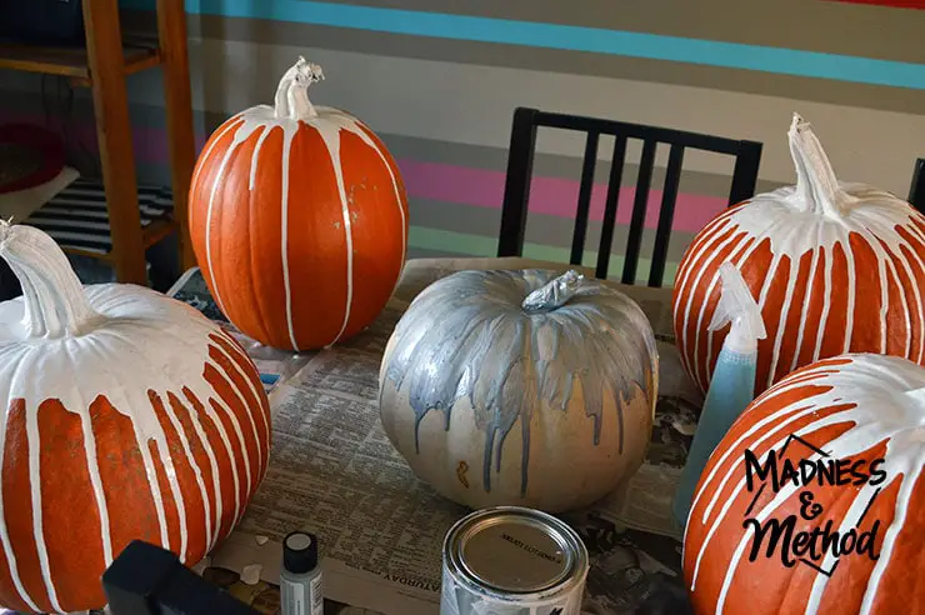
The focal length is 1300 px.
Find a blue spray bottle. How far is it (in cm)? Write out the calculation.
Pixel: (723, 380)
Opposite edges: (685, 525), (738, 270)
Apparent span = √((738 - 685)² + (525 - 270)²) = 260 px
True span ≈ 24.3 cm
Depth = focal length · true span / apparent span = 1300 · 24.3 / 260 = 121.5 cm
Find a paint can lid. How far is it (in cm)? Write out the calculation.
Pixel: (515, 551)
Opposite edges: (445, 544), (586, 559)
Apparent span = √((586 - 445)² + (559 - 544)²) = 142 px
True span ≈ 11.2 cm
Depth = focal length · true span / apparent span = 1300 · 11.2 / 142 = 102.5 cm
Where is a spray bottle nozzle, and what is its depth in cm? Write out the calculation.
Pixel: (738, 313)
Opposite edges: (725, 263), (748, 353)
Apparent span = √((748 - 725)² + (353 - 263)²) = 93 px
True span ≈ 8.5 cm
Depth = focal length · true span / apparent span = 1300 · 8.5 / 93 = 118.8 cm
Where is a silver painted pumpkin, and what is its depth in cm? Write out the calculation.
Pixel: (521, 388)
Opposite edges: (379, 385), (656, 393)
Apparent span = √((656 - 379)² + (393 - 385)²) = 277 px
True span ≈ 26.2 cm
Depth = focal length · true span / apparent span = 1300 · 26.2 / 277 = 123.0 cm
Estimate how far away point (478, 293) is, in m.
1.274
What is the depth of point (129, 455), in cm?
108.9
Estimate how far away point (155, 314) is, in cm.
117.4
